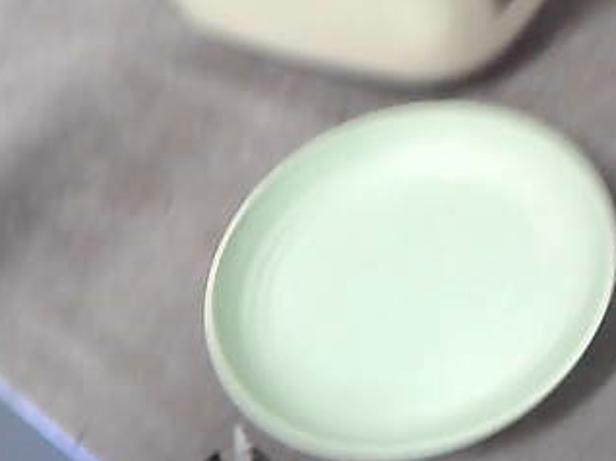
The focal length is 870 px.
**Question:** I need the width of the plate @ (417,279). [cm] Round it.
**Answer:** approximately 20 centimetres

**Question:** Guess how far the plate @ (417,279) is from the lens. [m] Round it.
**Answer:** approximately 0.43 metres

